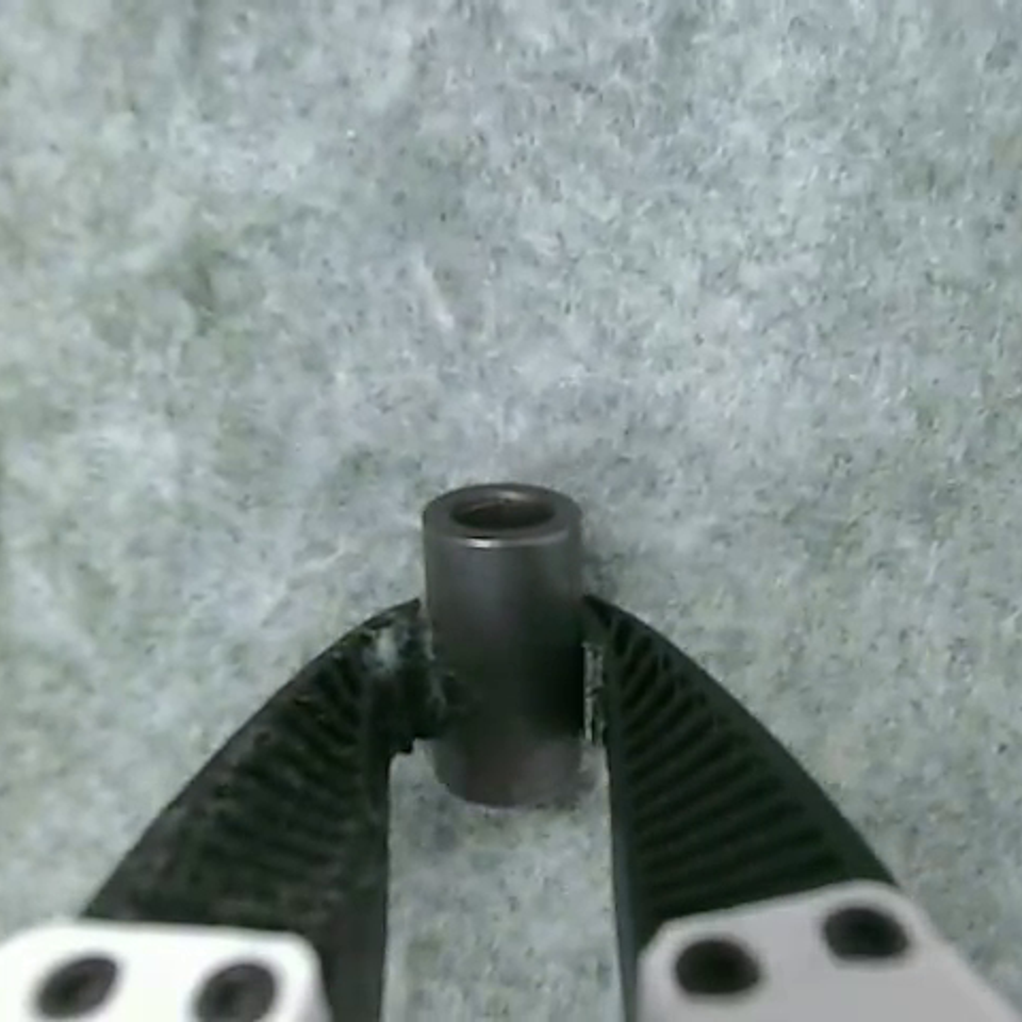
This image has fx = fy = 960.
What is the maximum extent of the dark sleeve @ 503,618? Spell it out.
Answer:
thirty-nine millimetres
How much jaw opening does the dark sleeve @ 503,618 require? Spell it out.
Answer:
eighteen millimetres
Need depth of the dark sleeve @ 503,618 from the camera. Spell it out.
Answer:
one hundred eight millimetres
